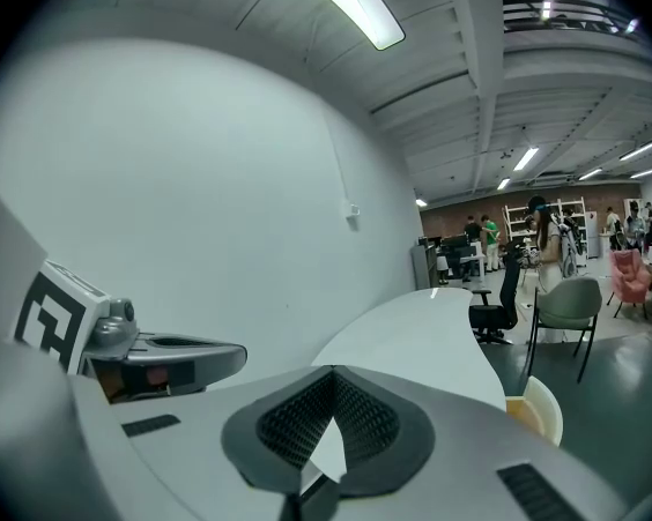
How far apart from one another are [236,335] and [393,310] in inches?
30.31

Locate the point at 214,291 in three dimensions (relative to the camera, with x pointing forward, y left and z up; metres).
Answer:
(0.431, 0.305, -0.079)

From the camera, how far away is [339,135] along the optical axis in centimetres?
101.9

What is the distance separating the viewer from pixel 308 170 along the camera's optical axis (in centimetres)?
76.7

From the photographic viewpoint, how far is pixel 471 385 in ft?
0.914

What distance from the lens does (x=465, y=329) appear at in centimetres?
50.9

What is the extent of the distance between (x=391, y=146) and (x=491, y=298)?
3.145m

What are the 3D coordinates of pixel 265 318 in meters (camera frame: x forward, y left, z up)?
(0.524, 0.194, -0.180)

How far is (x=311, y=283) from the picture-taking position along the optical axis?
27.04 inches

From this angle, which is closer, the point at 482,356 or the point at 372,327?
the point at 482,356

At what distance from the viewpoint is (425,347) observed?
49.3 cm

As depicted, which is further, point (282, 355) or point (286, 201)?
point (286, 201)

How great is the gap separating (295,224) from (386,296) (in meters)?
0.829

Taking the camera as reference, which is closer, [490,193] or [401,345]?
[401,345]

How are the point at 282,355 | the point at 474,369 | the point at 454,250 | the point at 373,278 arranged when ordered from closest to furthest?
the point at 474,369, the point at 282,355, the point at 373,278, the point at 454,250

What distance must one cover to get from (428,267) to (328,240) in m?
1.364

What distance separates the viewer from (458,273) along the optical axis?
123.99 inches

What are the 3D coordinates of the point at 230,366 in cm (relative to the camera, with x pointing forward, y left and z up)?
(13.0, 8.7, -9.3)

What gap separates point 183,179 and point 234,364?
525 millimetres

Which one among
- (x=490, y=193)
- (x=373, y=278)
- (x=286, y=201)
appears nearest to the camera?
(x=286, y=201)

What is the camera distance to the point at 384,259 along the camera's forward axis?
1213 millimetres

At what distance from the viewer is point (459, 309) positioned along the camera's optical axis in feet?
2.248

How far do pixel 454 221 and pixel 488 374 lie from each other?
5811mm
